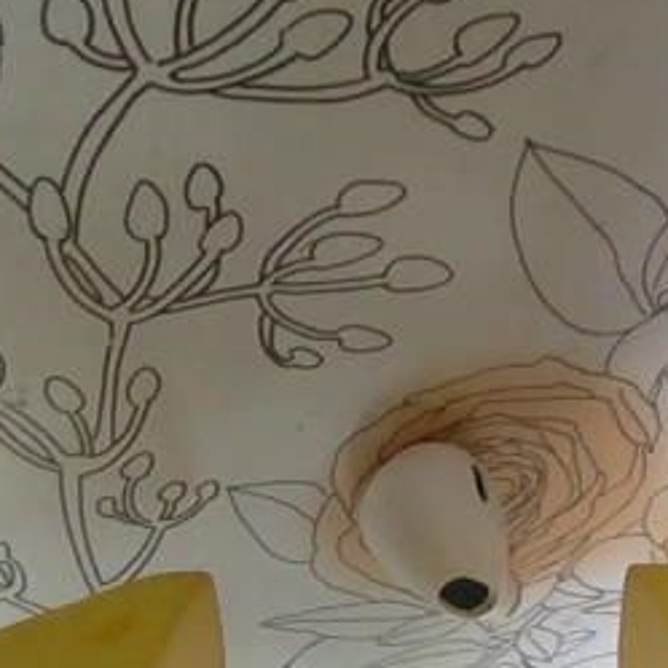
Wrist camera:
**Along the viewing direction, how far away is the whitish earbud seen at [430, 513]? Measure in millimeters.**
It's 104 mm away.

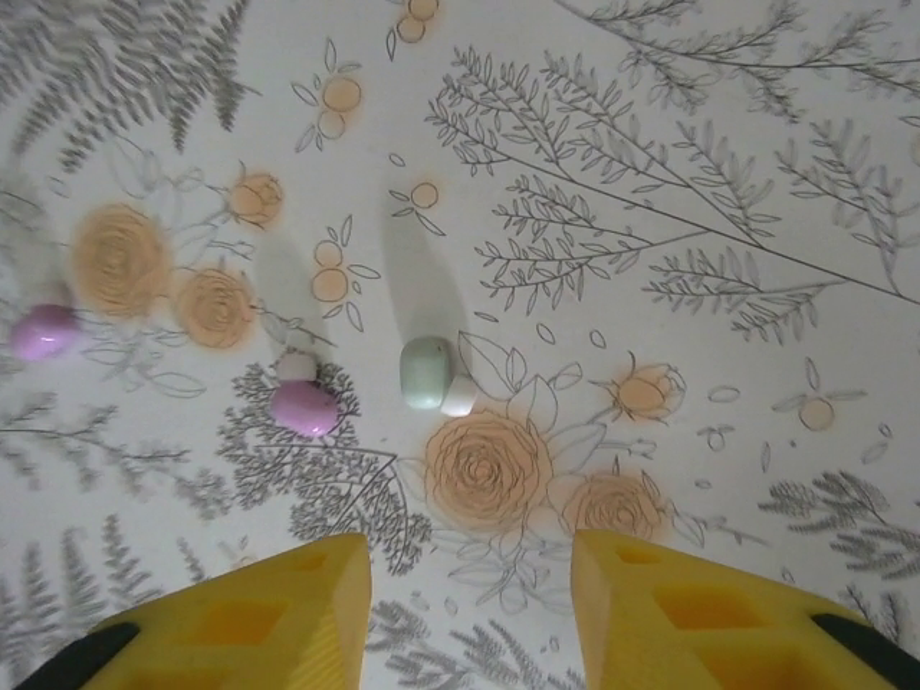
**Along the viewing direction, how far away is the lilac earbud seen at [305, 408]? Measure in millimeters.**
It's 174 mm away.

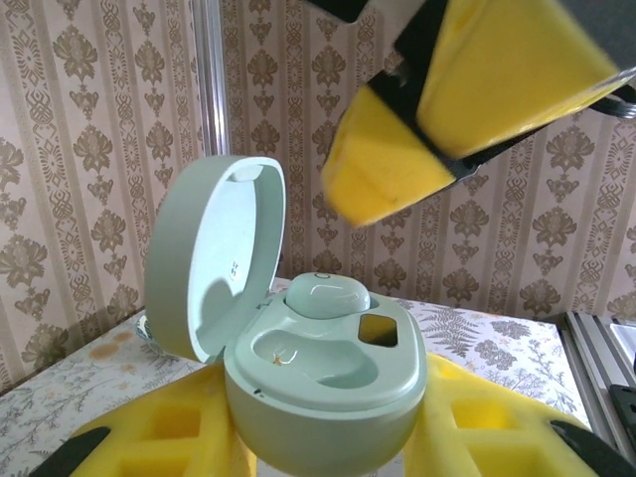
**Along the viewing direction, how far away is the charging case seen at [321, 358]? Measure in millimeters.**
It's 76 mm away.

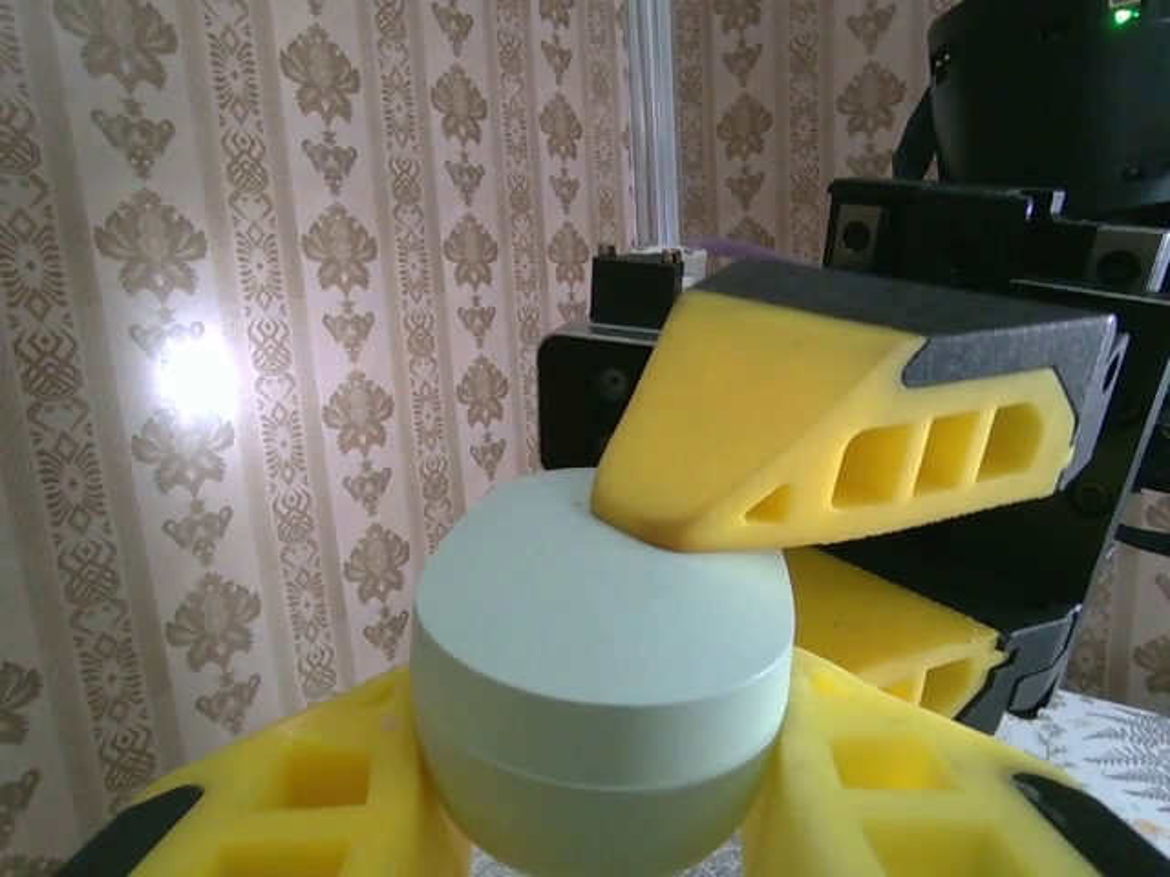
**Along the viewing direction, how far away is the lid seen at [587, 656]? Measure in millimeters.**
It's 63 mm away.

